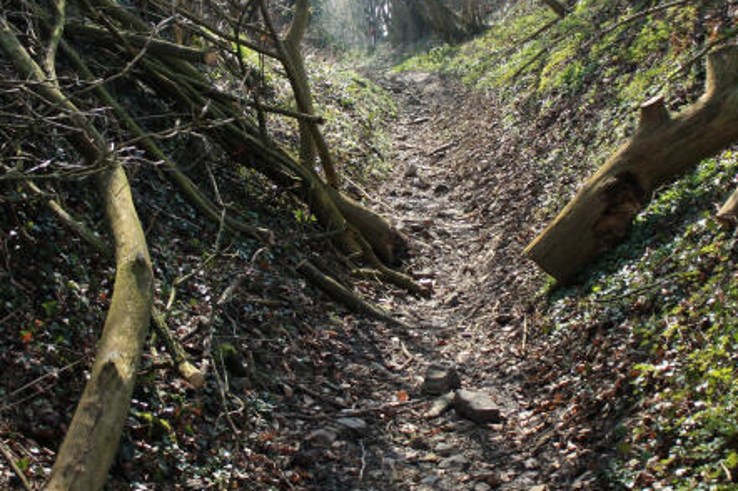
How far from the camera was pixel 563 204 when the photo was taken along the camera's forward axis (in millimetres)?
8835

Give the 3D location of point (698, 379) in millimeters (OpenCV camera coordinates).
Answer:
(1674, 677, 5135)

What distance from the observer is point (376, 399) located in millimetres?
6703

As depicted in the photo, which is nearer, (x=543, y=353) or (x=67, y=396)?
(x=67, y=396)

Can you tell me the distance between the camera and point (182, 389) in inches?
221

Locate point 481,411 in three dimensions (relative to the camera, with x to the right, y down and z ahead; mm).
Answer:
(698, 1015, 6294)

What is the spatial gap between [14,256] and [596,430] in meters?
3.32

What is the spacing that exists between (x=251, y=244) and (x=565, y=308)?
7.97ft

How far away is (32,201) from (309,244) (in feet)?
9.64

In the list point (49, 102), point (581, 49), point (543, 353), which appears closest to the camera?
point (49, 102)

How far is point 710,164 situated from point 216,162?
3.99 metres

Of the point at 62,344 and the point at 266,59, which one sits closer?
the point at 62,344

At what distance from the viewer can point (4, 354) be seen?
496 cm

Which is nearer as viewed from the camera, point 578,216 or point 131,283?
point 131,283

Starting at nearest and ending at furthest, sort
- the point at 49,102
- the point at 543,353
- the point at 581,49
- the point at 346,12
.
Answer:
the point at 49,102 → the point at 543,353 → the point at 581,49 → the point at 346,12

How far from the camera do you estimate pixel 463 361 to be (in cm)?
737

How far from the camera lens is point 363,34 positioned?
4409 cm

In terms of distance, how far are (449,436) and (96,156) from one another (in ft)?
9.56

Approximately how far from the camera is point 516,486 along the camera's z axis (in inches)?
216

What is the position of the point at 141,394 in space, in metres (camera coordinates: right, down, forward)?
(-1.16, 0.76, 5.30)

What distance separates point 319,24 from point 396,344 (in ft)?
98.6

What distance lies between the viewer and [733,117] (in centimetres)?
719

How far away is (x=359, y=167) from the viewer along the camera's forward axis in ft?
39.6
